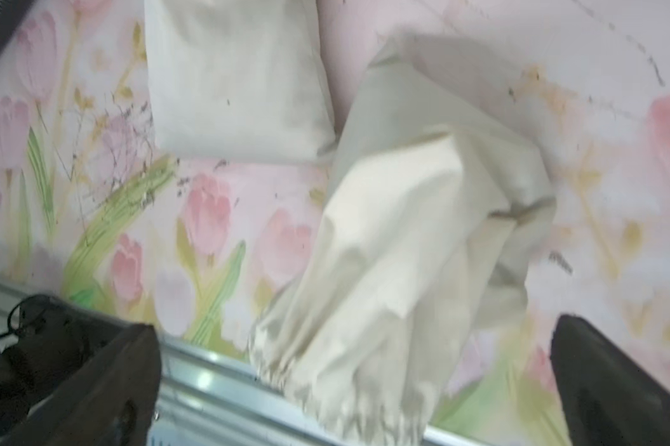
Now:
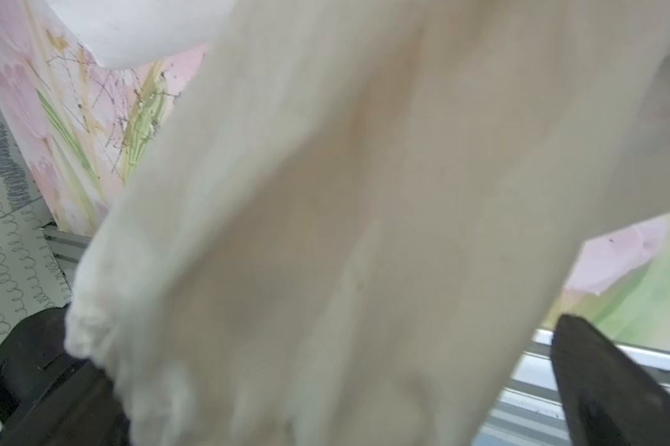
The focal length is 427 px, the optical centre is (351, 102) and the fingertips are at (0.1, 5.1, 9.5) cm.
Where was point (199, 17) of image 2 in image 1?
[262, 151]
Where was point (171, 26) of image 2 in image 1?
[241, 150]
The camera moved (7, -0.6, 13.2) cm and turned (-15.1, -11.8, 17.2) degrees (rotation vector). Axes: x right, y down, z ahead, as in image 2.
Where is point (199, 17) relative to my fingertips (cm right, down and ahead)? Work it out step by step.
In image 1: (262, 151)
Lens distortion: small
Without the rotation = (262, 151) rotated by (15.1, 11.8, -17.2) degrees = (352, 50)
Disparity in x = 352 - 199 = 153 px
Pixels from centre = 352 - 351 = 1 px
Depth = (focal length × move right - pixels from centre × move ahead) / disparity = (427 × 7 - 1 × 13.2) / 153 = (2989 - 13.2) / 153 = 2975.8 / 153 = 19.4 cm
Right of the camera ≈ -7.0 cm
Down from the camera ≈ -3.6 cm
From the fingertips = (right, down, depth) - fingertips = (-7.0, -3.6, 19.4) - (0.1, 5.1, 9.5) = (-7.1, -8.7, 9.9) cm
Would closing now pinch that exact spot? no
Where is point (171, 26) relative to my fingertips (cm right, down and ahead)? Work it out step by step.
In image 1: (241, 150)
Lens distortion: small
Without the rotation = (241, 150) rotated by (15.1, 11.8, -17.2) degrees = (332, 55)
Disparity in x = 332 - 171 = 161 px
Pixels from centre = 332 - 351 = -19 px
Depth = (focal length × move right - pixels from centre × move ahead) / disparity = (427 × 7 - (-19) × 13.2) / 161 = (2989 - (-250.8)) / 161 = 3239.8 / 161 = 20.1 cm
Right of the camera ≈ -8.5 cm
Down from the camera ≈ -3.3 cm
From the fingertips = (right, down, depth) - fingertips = (-8.5, -3.3, 20.1) - (0.1, 5.1, 9.5) = (-8.6, -8.4, 10.6) cm
Would closing now pinch that exact spot? no
